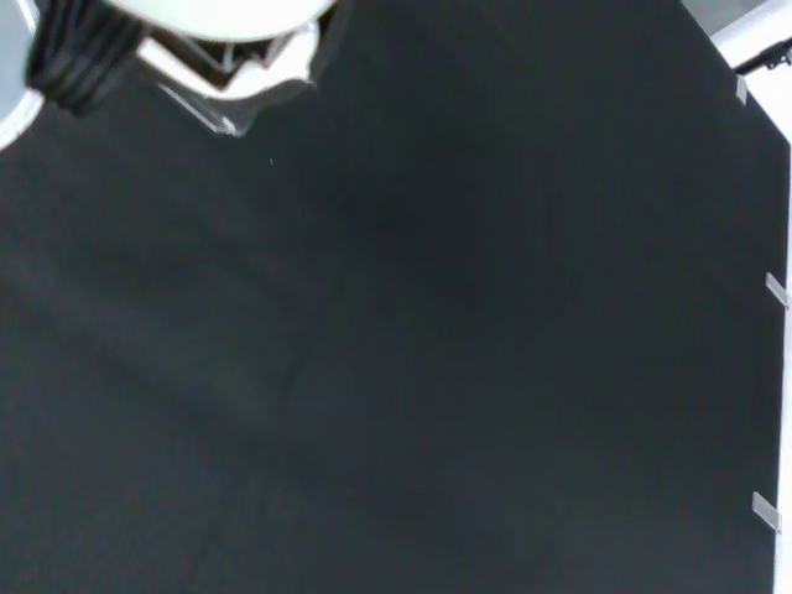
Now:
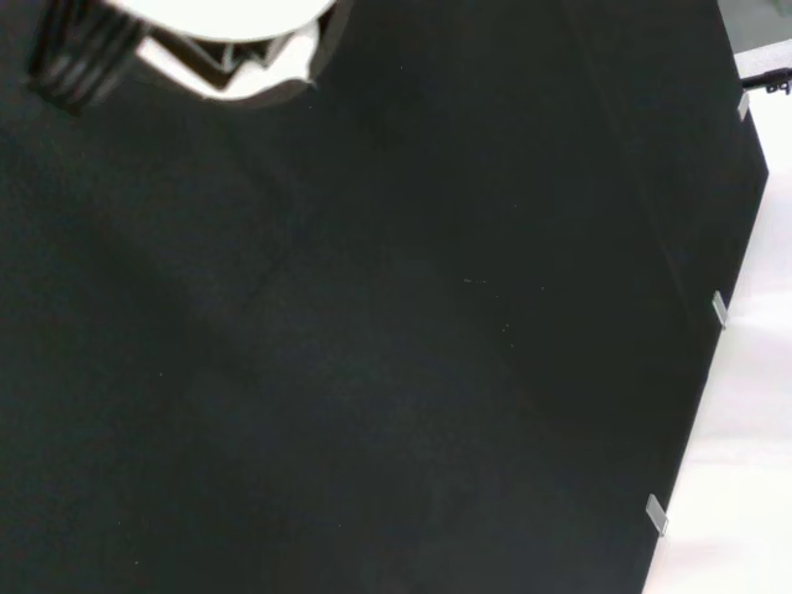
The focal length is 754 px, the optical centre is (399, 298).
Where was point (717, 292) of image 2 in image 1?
[768, 274]
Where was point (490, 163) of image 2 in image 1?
[488, 214]
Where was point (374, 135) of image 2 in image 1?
[367, 219]
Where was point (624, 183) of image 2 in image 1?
[633, 196]
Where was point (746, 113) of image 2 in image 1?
[747, 96]
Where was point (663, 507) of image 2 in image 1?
[773, 503]
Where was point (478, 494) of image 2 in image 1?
[562, 531]
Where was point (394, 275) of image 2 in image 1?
[419, 339]
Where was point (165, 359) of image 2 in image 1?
[218, 468]
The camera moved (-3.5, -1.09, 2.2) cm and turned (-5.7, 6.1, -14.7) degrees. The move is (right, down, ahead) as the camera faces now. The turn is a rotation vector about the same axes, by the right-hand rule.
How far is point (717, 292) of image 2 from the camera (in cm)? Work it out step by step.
Match in image 1: (768, 274)
Lens distortion: small
Corrected for the turn = (768, 274) rotated by (5.7, -6.1, 14.7) degrees = (678, 283)
Parallax in x = 678 - 717 = -39 px
Pixels from centre = 678 - 399 = 279 px
Depth = (focal length × move right - pixels from centre × move ahead) / parallax = (754 × (-3.5) - 279 × 2.2) / (-39) = (-2639 - 613.8) / (-39) = -3252.8 / (-39) = 83.4 cm
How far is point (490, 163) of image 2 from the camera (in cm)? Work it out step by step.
Match in image 1: (488, 214)
Lens distortion: small
Corrected for the turn = (488, 214) rotated by (5.7, -6.1, 14.7) degrees = (437, 154)
Parallax in x = 437 - 490 = -53 px
Pixels from centre = 437 - 399 = 38 px
Depth = (focal length × move right - pixels from centre × move ahead) / parallax = (754 × (-3.5) - 38 × 2.2) / (-53) = (-2639 - 83.6) / (-53) = -2722.6 / (-53) = 51.4 cm
